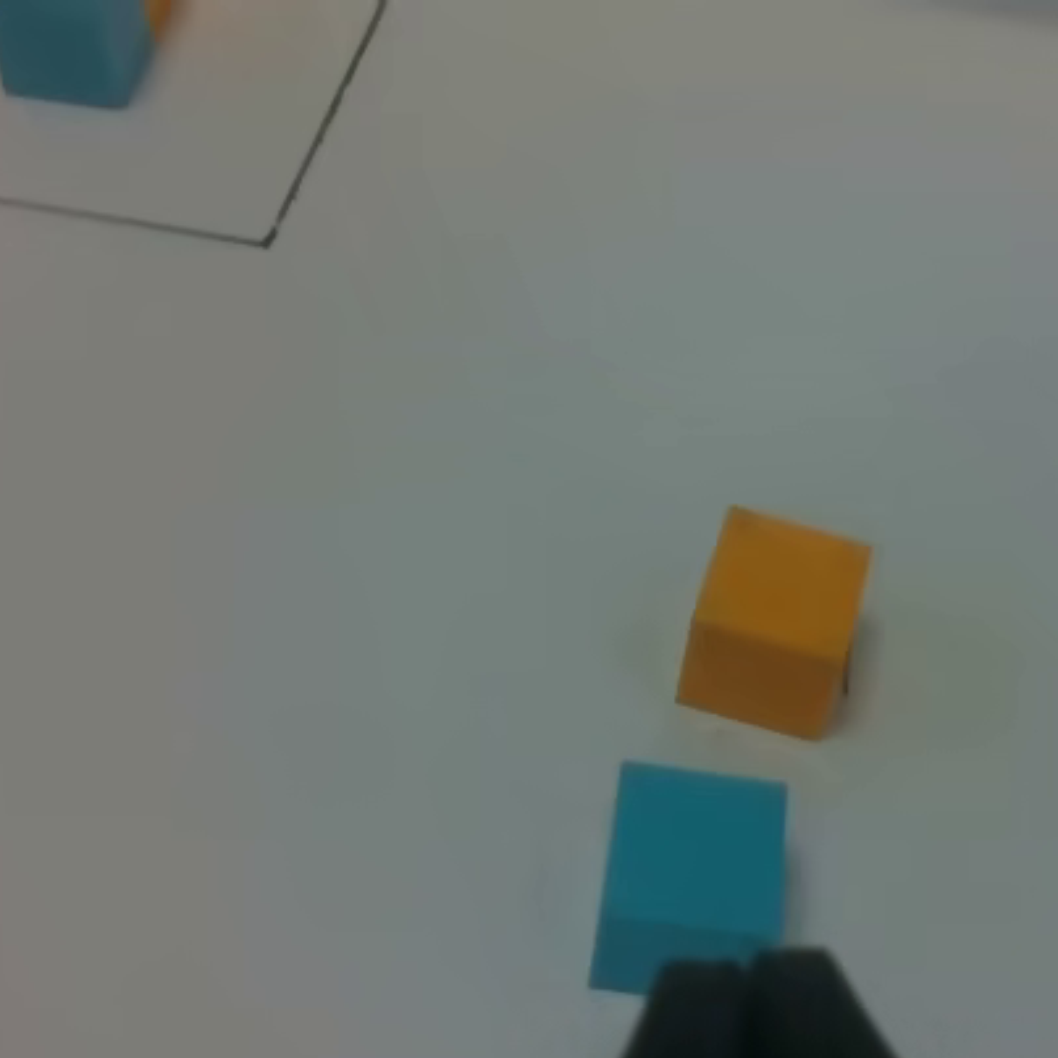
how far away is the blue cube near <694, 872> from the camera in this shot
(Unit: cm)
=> 35.6 cm from the camera.
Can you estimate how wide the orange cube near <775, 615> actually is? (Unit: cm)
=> Close to 3.9 cm.
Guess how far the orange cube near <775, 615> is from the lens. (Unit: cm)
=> Depth: 40.2 cm.
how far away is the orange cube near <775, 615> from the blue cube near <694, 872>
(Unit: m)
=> 0.077 m
